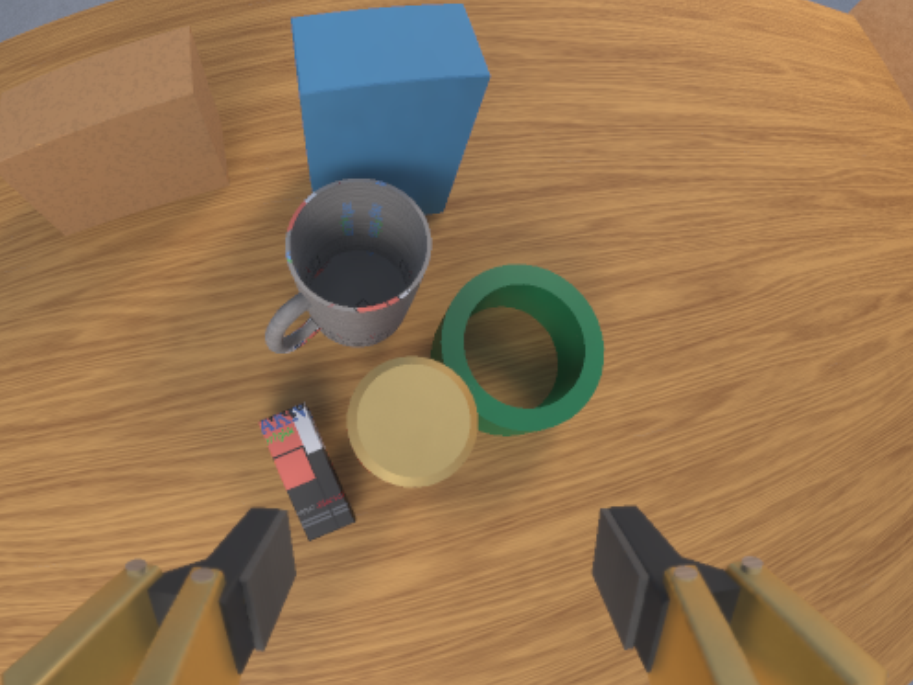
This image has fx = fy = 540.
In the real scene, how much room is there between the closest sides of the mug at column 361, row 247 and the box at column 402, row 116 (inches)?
0.6 inches
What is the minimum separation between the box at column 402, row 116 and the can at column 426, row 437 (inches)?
4.8 inches
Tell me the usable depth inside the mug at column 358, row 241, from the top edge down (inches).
3.4 inches
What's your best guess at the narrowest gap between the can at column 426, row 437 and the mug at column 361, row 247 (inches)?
1.3 inches
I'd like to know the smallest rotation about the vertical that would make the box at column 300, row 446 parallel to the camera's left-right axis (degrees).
65°
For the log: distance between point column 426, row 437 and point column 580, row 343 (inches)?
6.1 inches
